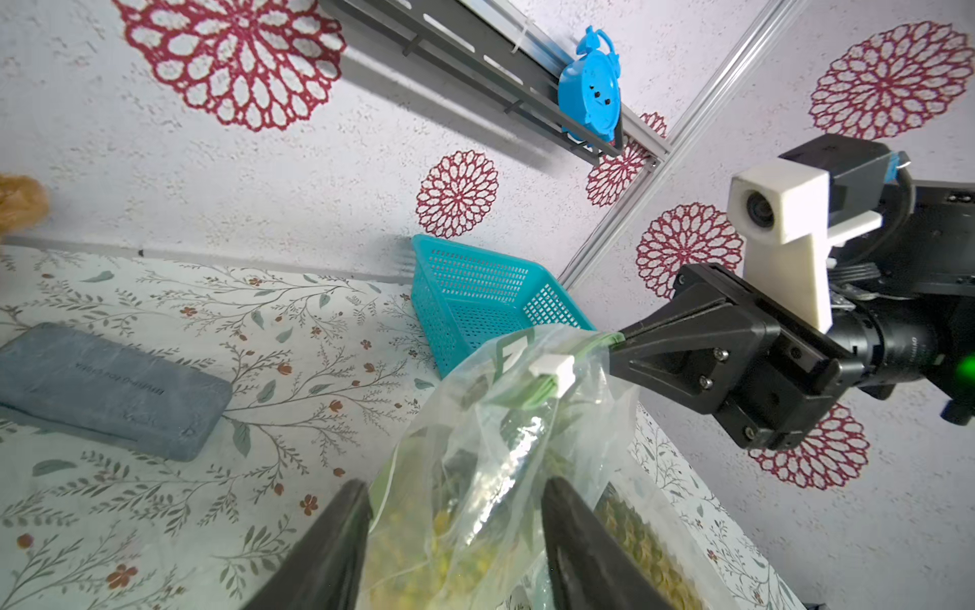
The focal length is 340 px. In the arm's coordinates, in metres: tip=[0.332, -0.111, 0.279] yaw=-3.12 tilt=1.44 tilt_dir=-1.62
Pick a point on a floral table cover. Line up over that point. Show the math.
Floral table cover: at (159, 501)
Where the gripper would land: below the image
Offset right in the image ≈ -0.138 m
Offset up in the image ≈ 0.088 m
Image right, in the arm's axes = (cos(yaw), sin(yaw)) = (cos(-3.12), sin(-3.12)) = (-1.000, -0.022)
Image up, in the arm's axes = (-sin(yaw), cos(yaw)) = (0.022, -1.000)
Move = offset right × image right + offset up × image up = -0.138 × (-1.000, -0.022) + 0.088 × (0.022, -1.000) = (0.140, -0.085) m
Target = tip + move = (0.332, -0.111) + (0.140, -0.085) = (0.472, -0.196) m
Length of the move = √(0.140² + (-0.085)²) = 0.164 m
Lined up before the move (within 0.02 m)? 0.164 ≥ 0.02, so no
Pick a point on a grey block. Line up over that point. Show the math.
Grey block: at (105, 386)
Where the gripper would land: below the image
Offset right in the image ≈ -0.214 m
Offset up in the image ≈ 0.145 m
Image right, in the arm's axes = (cos(yaw), sin(yaw)) = (cos(-3.12), sin(-3.12)) = (-1.000, -0.022)
Image up, in the arm's axes = (-sin(yaw), cos(yaw)) = (0.022, -1.000)
Move = offset right × image right + offset up × image up = -0.214 × (-1.000, -0.022) + 0.145 × (0.022, -1.000) = (0.217, -0.140) m
Target = tip + move = (0.332, -0.111) + (0.217, -0.140) = (0.549, -0.251) m
Length of the move = √(0.217² + (-0.140)²) = 0.258 m
Lined up before the move (within 0.02 m)? 0.258 ≥ 0.02, so no
